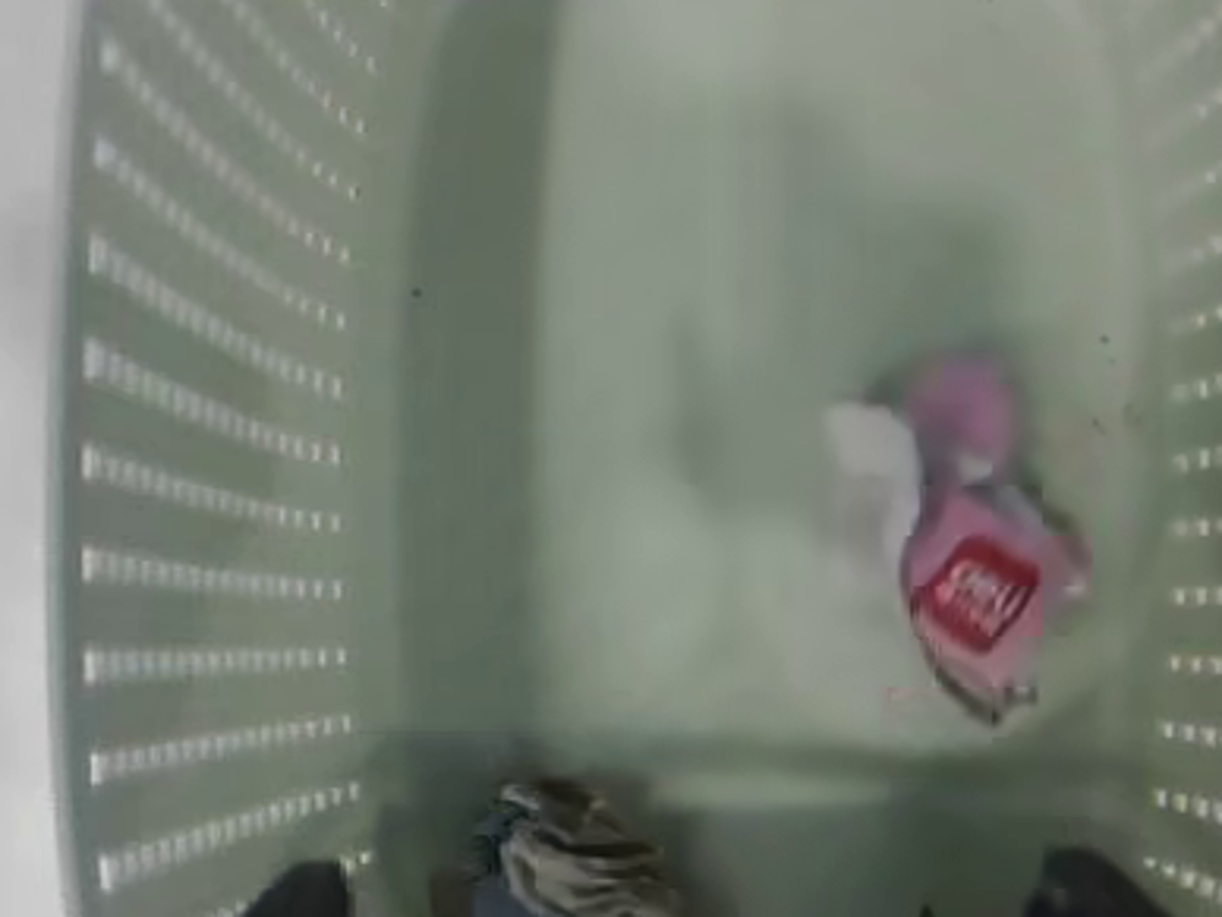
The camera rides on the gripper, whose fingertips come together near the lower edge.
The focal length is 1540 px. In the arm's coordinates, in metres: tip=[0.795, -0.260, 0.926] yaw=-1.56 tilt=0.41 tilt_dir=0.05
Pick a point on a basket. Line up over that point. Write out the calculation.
Basket: pixel (505, 212)
Spot straight below the gripper: (679, 721)
Error right in the picture ≈ -0.029 m
Error up in the picture ≈ 0.083 m
Picture right, in the arm's axes = (cos(yaw), sin(yaw)) = (cos(-1.56), sin(-1.56)) = (0.011, -1.000)
Picture up, in the arm's axes = (-sin(yaw), cos(yaw)) = (1.000, 0.011)
Move = error right × picture right + error up × picture up = -0.029 × (0.011, -1.000) + 0.083 × (1.000, 0.011) = (0.083, 0.030) m
New position = tip + move = (0.795, -0.260) + (0.083, 0.030) = (0.878, -0.230) m
Distance to move = √(0.083² + 0.030²) = 0.088 m
Lined up to begin with (within 0.02 m)? 0.088 ≥ 0.02, so no
